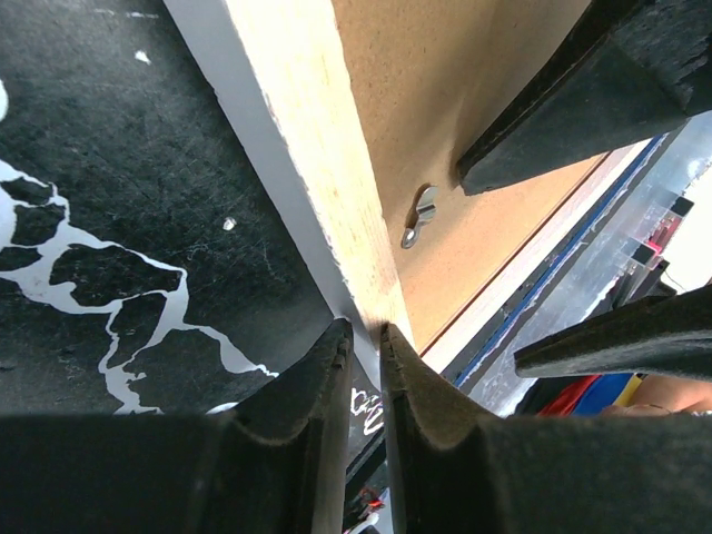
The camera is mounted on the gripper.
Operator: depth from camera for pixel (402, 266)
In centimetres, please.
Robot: 15.2 centimetres
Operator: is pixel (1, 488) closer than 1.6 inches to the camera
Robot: yes
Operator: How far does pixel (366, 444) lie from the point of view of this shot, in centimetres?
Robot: 28.1 centimetres
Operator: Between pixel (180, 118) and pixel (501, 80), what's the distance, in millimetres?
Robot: 88 millimetres
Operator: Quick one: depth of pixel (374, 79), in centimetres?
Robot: 9.5 centimetres
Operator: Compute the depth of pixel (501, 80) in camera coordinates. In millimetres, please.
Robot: 130 millimetres
